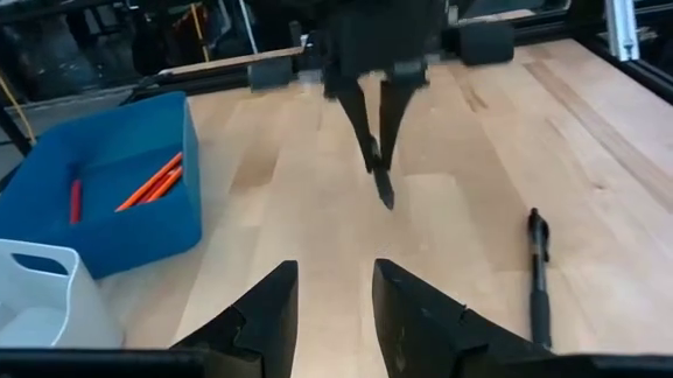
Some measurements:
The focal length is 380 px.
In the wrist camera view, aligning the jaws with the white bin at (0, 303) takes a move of 26.5 centimetres left and 12.3 centimetres down.
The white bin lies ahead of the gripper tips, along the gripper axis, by 17.2 centimetres.
